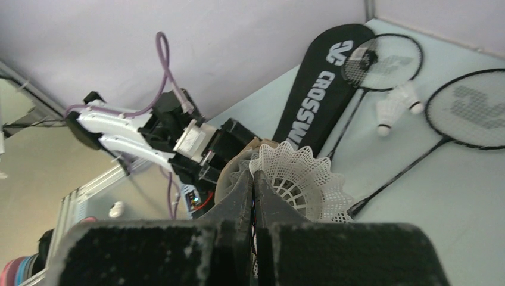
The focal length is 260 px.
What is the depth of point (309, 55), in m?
0.87
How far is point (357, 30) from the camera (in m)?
0.85
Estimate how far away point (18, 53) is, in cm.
62.2
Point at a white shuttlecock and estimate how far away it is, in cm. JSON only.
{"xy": [392, 108], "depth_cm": 58.2}
